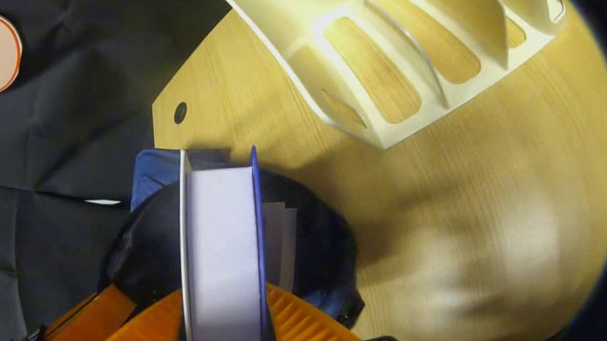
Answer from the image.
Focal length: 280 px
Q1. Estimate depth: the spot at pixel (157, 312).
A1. roughly 3.8 inches

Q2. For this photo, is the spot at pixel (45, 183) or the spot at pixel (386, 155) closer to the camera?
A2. the spot at pixel (386, 155)

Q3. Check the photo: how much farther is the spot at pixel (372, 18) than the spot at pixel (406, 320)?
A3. roughly 2.0 inches

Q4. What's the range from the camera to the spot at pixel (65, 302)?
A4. roughly 21.1 inches

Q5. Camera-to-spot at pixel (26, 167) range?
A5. roughly 17.8 inches

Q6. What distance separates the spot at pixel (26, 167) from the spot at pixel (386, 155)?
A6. roughly 32.5 inches

